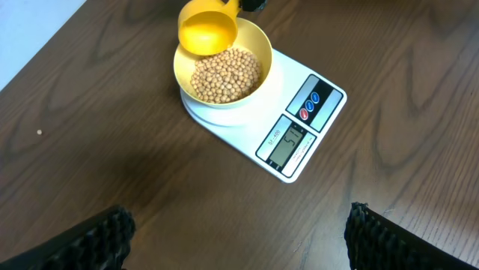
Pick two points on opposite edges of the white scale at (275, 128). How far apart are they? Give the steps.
Actual size ≈ 15.0 cm
Opposite edges: (232, 145), (290, 58)
Size in pixels = sqrt((290 - 232)^2 + (145 - 58)^2) = 105 px
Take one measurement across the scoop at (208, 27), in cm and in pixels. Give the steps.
Actual size ≈ 6.3 cm
Opposite edges: (178, 27), (237, 27)
Size in pixels = 237 - 178 = 59 px
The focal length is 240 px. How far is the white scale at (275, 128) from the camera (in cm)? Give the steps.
Distance from the camera = focal length * actual size / size in pixels = 240 * 15.0 / 105 = 34.3 cm
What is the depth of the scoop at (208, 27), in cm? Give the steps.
Distance from the camera = focal length * actual size / size in pixels = 240 * 6.3 / 59 = 25.6 cm
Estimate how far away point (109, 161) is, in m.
0.346
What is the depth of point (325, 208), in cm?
30.3
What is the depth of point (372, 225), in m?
0.085
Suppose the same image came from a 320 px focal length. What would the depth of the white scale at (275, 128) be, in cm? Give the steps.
Distance from the camera = focal length * actual size / size in pixels = 320 * 15.0 / 105 = 45.7 cm
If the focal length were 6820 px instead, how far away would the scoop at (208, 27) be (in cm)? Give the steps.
Distance from the camera = focal length * actual size / size in pixels = 6820 * 6.3 / 59 = 728.2 cm
